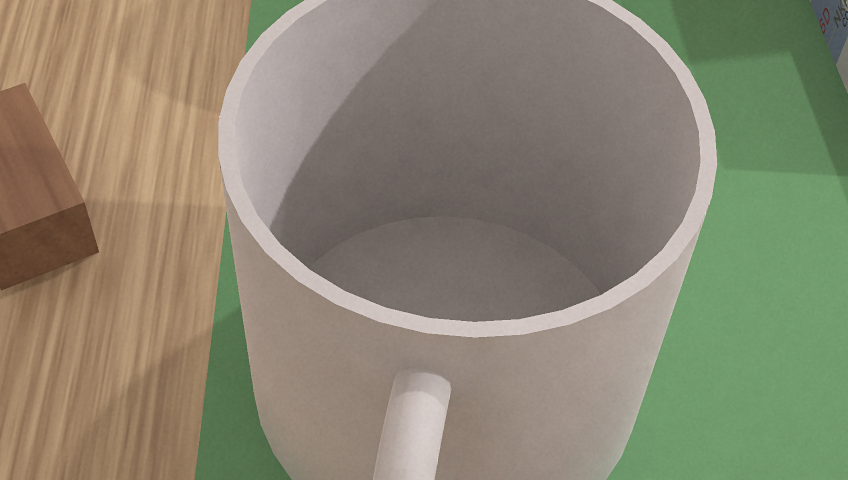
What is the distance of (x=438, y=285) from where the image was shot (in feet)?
1.025

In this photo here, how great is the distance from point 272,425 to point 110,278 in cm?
6.8

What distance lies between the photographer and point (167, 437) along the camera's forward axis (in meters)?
0.290

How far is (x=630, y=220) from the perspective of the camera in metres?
0.283

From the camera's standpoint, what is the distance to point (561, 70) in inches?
10.79

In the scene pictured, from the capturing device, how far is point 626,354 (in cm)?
23.2

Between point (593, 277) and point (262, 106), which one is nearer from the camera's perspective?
point (262, 106)

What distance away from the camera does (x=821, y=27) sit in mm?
375

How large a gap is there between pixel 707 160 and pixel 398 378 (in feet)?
0.226

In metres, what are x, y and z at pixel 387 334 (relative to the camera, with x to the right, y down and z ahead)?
(-0.006, 0.016, 0.210)

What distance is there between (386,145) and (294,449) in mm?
75

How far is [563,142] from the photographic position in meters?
0.290

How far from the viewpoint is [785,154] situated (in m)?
0.347

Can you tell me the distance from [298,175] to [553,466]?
0.281 feet

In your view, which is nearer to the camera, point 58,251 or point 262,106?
point 262,106

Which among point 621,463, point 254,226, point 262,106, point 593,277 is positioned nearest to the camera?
point 254,226

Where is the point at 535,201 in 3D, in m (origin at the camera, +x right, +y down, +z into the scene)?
(0.027, -0.009, 0.311)

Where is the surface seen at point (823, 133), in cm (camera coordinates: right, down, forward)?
(11.0, -2.9, 35.2)

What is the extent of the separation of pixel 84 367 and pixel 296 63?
0.312 feet

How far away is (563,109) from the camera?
28.2 cm

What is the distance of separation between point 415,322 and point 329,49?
7.9cm

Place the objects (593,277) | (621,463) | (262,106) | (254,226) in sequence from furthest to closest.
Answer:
1. (593,277)
2. (621,463)
3. (262,106)
4. (254,226)
